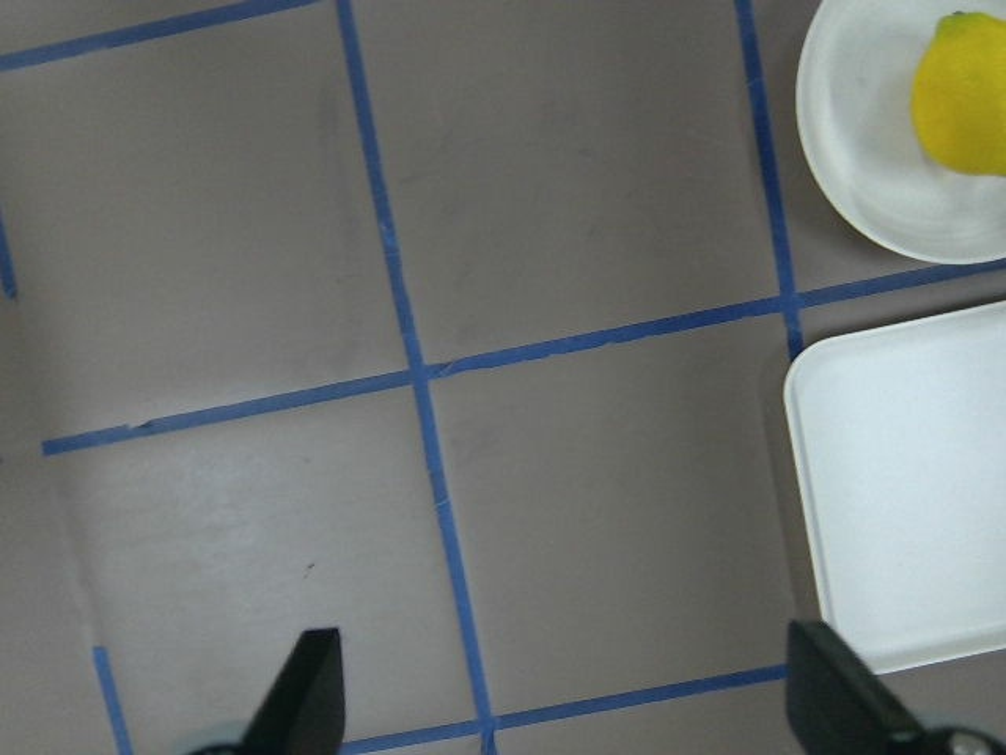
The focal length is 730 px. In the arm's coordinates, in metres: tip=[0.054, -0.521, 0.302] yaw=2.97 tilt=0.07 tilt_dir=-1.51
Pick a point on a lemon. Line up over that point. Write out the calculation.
Lemon: pixel (962, 95)
Going straight down, the gripper lands at: (534, 446)
Offset right in the picture ≈ 0.230 m
Offset up in the picture ≈ 0.192 m
Picture right, in the arm's axes = (cos(yaw), sin(yaw)) = (cos(2.97), sin(2.97)) = (-0.985, 0.171)
Picture up, in the arm's axes = (-sin(yaw), cos(yaw)) = (-0.171, -0.985)
Move = offset right × picture right + offset up × picture up = 0.230 × (-0.985, 0.171) + 0.192 × (-0.171, -0.985) = (-0.259, -0.150) m
New position = tip + move = (0.054, -0.521) + (-0.259, -0.150) = (-0.205, -0.671) m
Length of the move = √((-0.259)² + (-0.150)²) = 0.299 m
Lined up already (within 0.02 m)? 0.299 ≥ 0.02, so no
